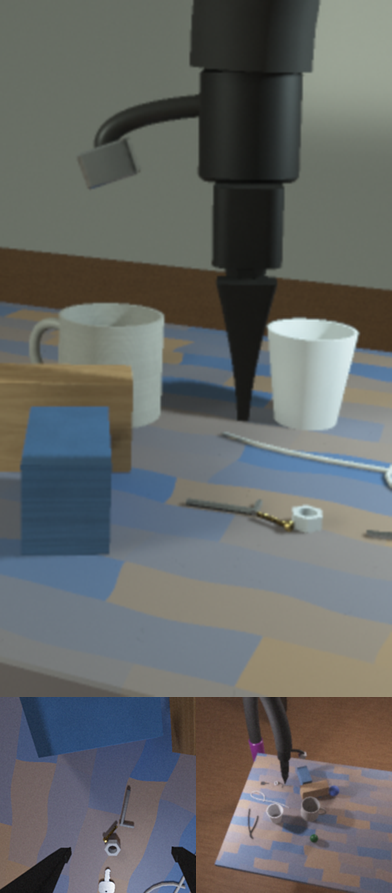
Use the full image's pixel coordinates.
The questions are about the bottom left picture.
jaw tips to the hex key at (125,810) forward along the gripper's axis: 8.0 centimeters
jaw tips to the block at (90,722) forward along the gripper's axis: 2.1 centimeters
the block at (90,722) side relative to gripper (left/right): left
